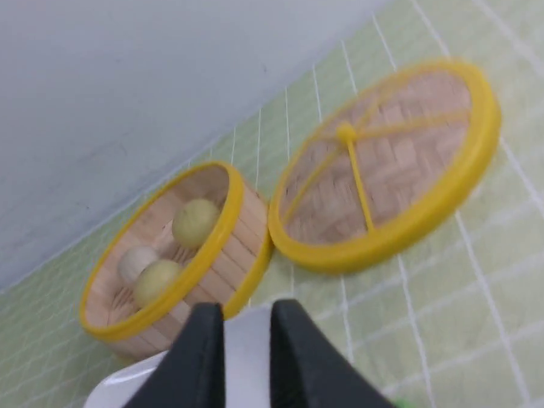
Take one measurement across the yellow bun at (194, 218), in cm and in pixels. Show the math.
Physical span: about 5.7 cm
Edge pixels: (180, 244), (206, 199)
Span in the image = sqrt((206 - 180)^2 + (244 - 199)^2) = 52 px
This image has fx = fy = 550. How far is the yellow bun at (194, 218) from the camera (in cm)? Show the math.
Depth = focal length * physical span / span in the image = 550 * 5.7 / 52 = 60.3 cm
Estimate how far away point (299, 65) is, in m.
0.78
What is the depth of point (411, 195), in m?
0.41
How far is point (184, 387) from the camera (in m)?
0.08
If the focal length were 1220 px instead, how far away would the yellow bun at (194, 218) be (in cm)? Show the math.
Depth = focal length * physical span / span in the image = 1220 * 5.7 / 52 = 133.7 cm
